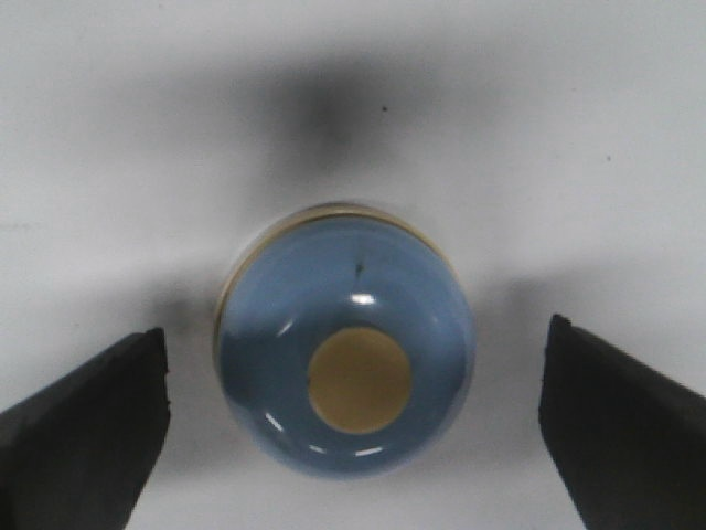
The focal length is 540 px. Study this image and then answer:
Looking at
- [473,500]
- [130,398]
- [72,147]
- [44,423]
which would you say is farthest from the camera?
[473,500]

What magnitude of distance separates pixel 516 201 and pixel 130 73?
0.106 m

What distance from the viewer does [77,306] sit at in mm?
139

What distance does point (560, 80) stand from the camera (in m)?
0.148

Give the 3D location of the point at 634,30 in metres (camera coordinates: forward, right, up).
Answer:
(0.149, 0.077, 0.057)

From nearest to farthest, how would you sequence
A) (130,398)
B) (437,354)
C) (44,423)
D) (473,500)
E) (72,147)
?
1. (44,423)
2. (130,398)
3. (437,354)
4. (72,147)
5. (473,500)

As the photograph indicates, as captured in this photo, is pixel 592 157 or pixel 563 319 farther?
pixel 592 157

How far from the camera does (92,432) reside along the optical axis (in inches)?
3.08

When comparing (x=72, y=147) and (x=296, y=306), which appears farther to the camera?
(x=72, y=147)

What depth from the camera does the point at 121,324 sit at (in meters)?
0.141

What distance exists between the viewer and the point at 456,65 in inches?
5.69

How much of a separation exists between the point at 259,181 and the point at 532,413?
0.331 feet

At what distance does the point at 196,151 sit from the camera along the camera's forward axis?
0.456 ft

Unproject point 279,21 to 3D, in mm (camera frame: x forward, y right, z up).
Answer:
(138, -19, 56)

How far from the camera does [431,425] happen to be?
0.115m

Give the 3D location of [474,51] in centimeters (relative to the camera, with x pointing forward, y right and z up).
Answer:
(14.5, 3.2, 5.0)

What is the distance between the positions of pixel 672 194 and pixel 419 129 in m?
0.075

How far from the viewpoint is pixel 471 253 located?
15.0 cm

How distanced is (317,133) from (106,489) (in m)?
0.093

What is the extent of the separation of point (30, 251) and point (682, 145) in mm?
177

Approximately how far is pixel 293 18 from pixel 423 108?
0.040 meters

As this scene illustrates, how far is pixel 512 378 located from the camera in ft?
0.507

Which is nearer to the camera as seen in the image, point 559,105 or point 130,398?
point 130,398
